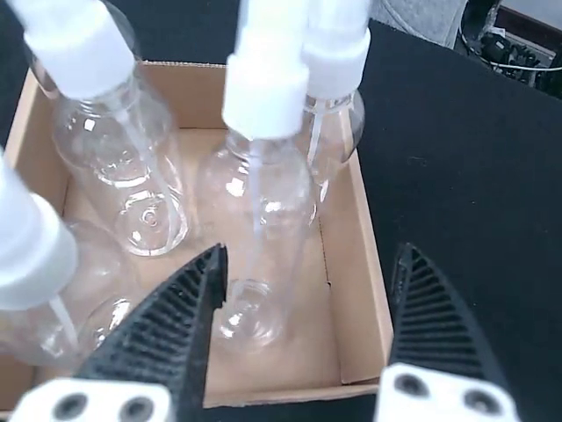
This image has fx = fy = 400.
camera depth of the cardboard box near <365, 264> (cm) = 17
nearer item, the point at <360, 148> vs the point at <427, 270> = point at <427, 270>
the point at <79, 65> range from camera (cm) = 11
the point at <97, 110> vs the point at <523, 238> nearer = point at <97, 110>
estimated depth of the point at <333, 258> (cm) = 21
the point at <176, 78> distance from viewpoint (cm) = 21
